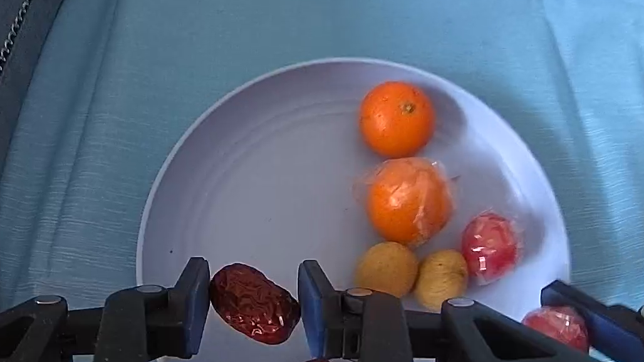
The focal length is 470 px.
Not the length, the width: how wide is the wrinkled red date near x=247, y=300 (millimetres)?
about 18 mm
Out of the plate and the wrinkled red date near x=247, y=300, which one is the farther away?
the plate
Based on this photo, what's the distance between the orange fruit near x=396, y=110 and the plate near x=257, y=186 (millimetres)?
about 76 mm
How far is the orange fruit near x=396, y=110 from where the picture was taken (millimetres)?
about 216 mm
